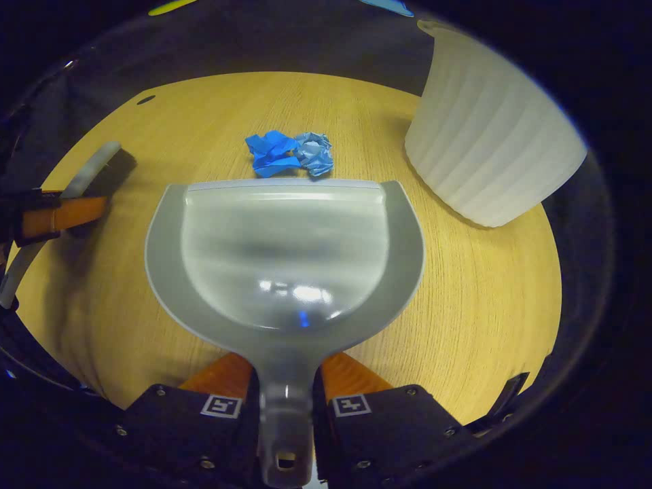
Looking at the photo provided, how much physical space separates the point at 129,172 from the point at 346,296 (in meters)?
0.274

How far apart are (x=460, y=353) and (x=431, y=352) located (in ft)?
0.119

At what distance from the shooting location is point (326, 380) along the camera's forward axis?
0.087 meters

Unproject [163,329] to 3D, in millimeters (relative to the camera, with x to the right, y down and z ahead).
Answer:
(-118, 71, 122)

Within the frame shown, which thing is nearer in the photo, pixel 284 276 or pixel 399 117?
pixel 284 276

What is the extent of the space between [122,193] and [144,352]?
187mm

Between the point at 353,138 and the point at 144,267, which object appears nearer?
the point at 144,267

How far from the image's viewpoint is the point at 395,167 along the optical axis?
222 mm

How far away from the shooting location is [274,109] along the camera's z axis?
244 millimetres

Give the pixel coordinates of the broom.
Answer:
(92,170)

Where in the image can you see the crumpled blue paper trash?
(289, 153)

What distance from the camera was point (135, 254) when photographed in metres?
0.138

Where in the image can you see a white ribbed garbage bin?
(486,136)

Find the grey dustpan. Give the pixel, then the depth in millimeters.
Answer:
(286,251), 156 millimeters

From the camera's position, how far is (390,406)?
0.062 m

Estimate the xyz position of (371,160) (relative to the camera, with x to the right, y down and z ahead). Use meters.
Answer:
(0.052, -0.100, 0.219)

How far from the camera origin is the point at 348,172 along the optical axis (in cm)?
20.7

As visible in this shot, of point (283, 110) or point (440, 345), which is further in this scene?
point (283, 110)

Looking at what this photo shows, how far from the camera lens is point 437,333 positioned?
0.156m

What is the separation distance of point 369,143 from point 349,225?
138 millimetres

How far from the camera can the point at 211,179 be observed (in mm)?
180
